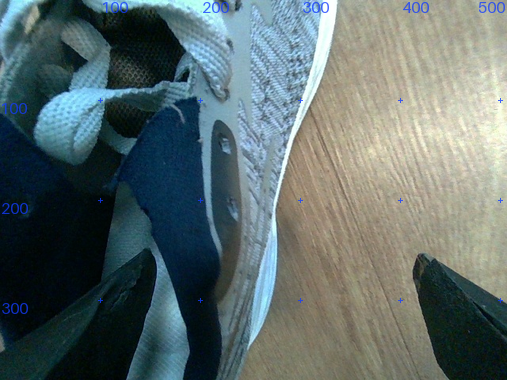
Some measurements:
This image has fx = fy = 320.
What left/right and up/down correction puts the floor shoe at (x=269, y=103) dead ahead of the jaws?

Left 0.3cm; up 4.0cm

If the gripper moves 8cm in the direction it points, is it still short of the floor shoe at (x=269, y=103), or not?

No

